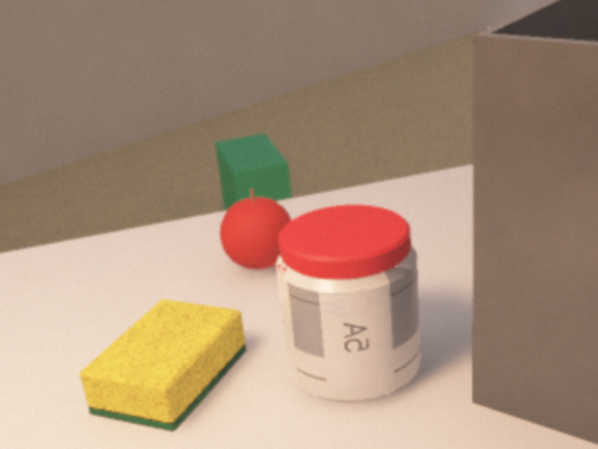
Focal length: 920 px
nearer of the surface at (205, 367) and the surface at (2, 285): The surface at (205, 367)
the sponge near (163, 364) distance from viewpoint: 0.565 meters
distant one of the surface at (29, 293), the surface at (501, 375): The surface at (29, 293)
